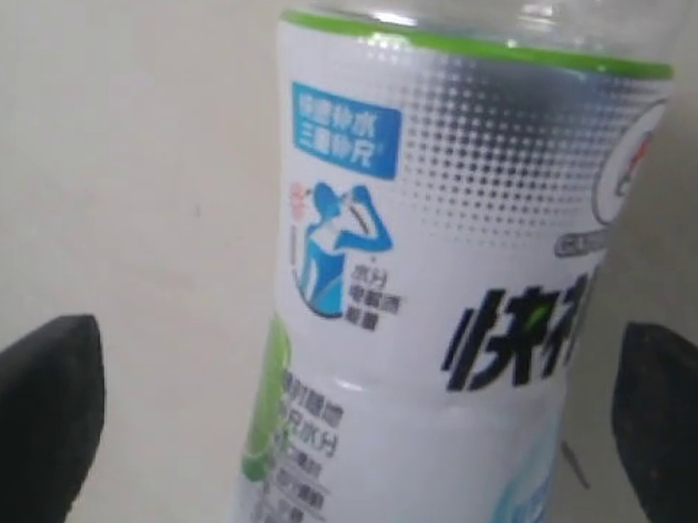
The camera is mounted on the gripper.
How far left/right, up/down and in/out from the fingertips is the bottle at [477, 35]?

1.5 cm to the right, 5.6 cm up and 0.1 cm forward

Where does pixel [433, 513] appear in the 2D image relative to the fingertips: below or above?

below

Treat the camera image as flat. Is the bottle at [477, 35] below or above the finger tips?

above

